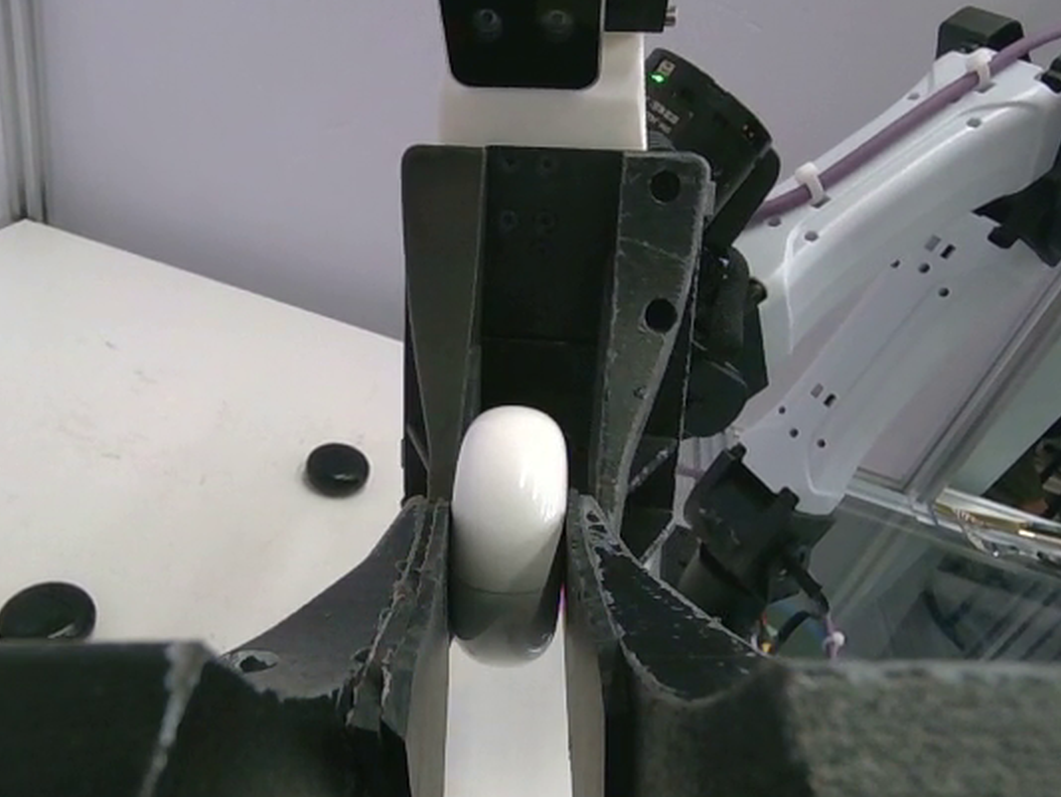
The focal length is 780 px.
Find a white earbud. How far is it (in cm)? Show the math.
Position in the image: (511, 472)
Edges: (496, 660), (517, 409)
Span in pixels = √((517 − 496)² + (660 − 409)²) = 252 px
Actual span ≈ 4.4 cm
Depth = focal length × actual span / span in pixels = 780 × 4.4 / 252 = 13.6 cm
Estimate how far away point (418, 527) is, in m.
0.12
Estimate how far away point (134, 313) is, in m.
0.73
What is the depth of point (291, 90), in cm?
75.4
